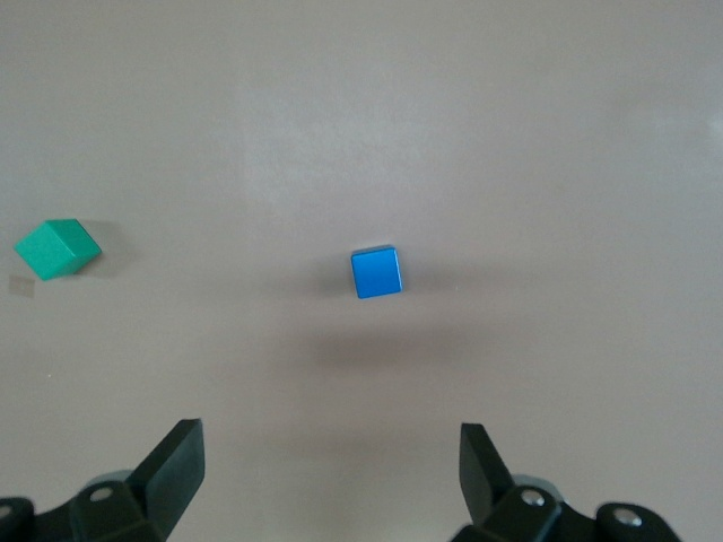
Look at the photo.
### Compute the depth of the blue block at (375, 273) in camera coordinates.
About 47.8 cm.

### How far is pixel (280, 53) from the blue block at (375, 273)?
Around 26.8 cm, point to point.

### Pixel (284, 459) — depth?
Depth: 56.8 cm.

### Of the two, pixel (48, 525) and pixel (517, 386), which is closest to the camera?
Going with pixel (48, 525).

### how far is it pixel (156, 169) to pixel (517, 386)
I get 51.4 cm.

